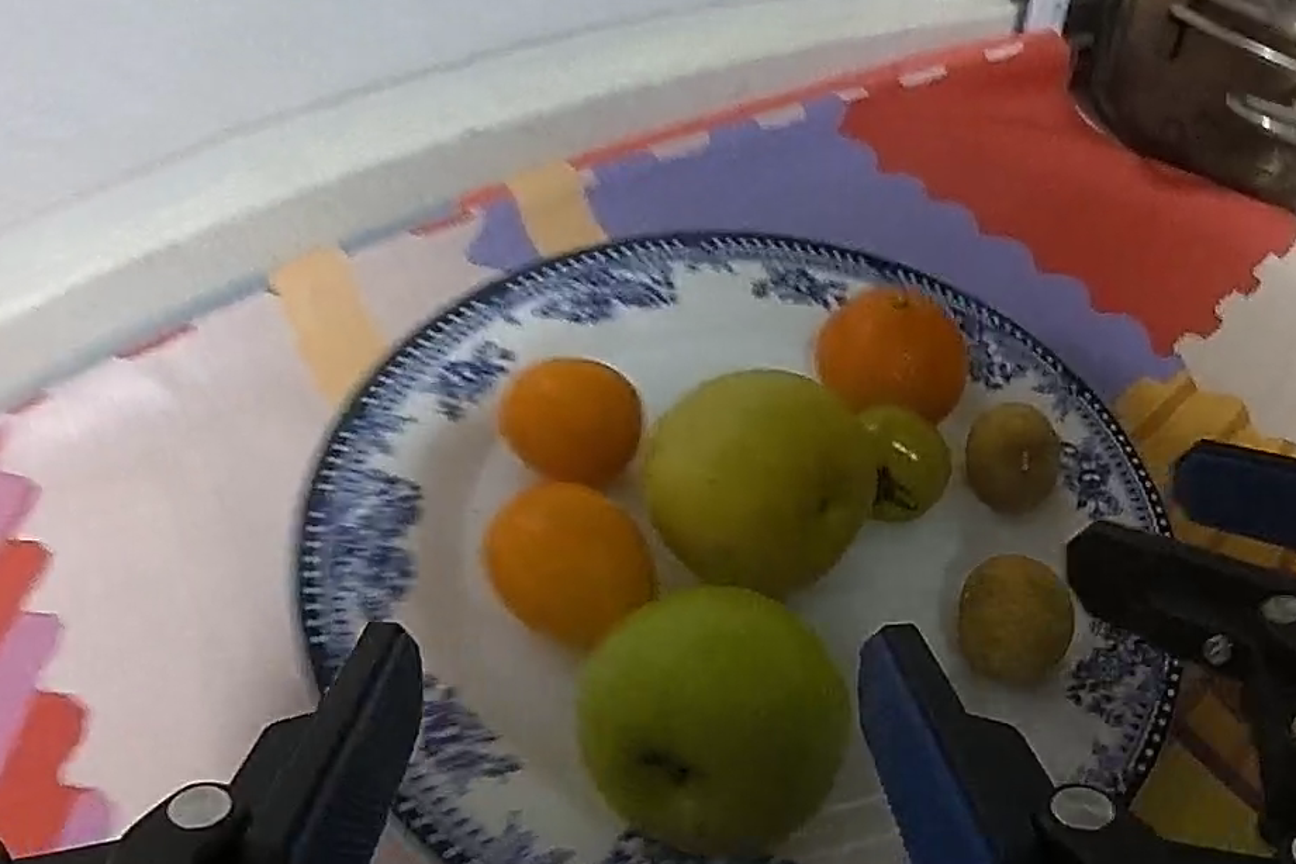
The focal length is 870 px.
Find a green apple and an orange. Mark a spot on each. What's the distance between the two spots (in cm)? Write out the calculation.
Green apple: at (756, 469), depth ≈ 17.3 cm
Orange: at (567, 557), depth ≈ 17.3 cm
Gap across the image ≈ 4.2 cm
Depth gap = 17.3 - 17.3 = 0.0 cm
Distance = √(gap across the image² + depth gap²) = √(4.2² + 0.0²) = 4.2 cm
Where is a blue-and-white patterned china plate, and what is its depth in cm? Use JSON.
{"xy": [411, 474], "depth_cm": 21.2}
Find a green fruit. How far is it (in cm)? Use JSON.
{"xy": [716, 709], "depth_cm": 13.1}
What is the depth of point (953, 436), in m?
0.228
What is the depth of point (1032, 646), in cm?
17.0
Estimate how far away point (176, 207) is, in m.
0.236
